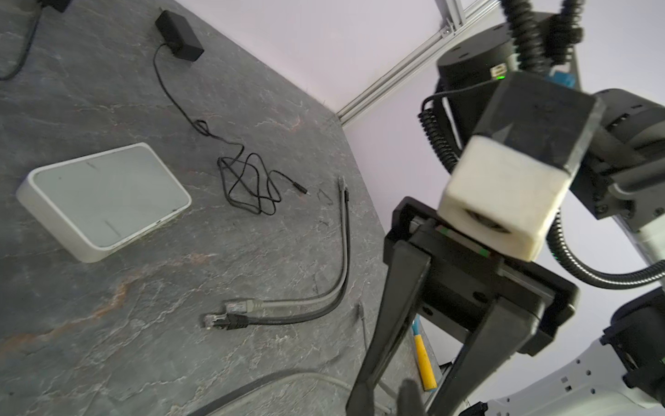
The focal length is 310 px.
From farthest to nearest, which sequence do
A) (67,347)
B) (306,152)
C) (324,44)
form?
(324,44), (306,152), (67,347)

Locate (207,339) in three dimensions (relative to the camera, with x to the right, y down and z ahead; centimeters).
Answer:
(-11.5, 11.7, 30.8)

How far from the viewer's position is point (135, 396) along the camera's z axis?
247 mm

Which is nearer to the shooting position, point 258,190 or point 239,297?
point 239,297

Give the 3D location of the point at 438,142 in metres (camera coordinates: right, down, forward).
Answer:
(0.067, -0.038, 0.189)

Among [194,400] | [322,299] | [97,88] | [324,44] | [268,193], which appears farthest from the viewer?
[324,44]

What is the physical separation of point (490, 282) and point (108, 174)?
1.012ft

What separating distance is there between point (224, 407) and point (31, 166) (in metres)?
0.23

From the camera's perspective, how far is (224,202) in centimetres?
41.2

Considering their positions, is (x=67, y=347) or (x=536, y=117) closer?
(x=536, y=117)

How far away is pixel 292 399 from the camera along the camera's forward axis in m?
0.34

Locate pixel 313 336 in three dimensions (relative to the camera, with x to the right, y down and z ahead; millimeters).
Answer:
(-23, 161, 414)

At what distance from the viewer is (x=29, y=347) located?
0.730 feet

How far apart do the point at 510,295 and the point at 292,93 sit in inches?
26.82

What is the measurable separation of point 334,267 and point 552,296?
0.41 m

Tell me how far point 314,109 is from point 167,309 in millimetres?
598

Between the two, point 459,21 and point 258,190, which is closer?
point 258,190

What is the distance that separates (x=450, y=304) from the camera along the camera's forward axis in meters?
0.18

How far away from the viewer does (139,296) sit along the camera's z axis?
0.28 metres

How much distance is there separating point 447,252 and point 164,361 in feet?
0.82

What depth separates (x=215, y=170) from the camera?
42.7cm

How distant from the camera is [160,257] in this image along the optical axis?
0.32 m

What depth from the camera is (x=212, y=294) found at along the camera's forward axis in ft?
1.10
